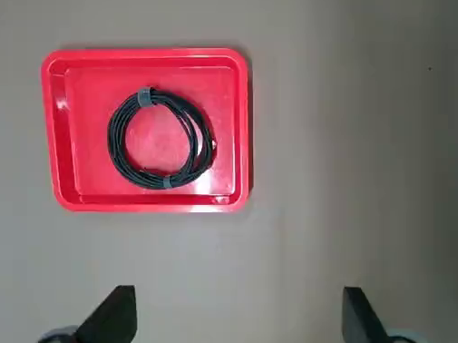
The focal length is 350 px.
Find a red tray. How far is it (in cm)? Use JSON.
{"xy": [87, 83], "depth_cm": 59.2}
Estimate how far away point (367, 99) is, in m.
0.58
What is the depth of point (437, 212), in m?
0.61
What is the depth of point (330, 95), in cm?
58.3
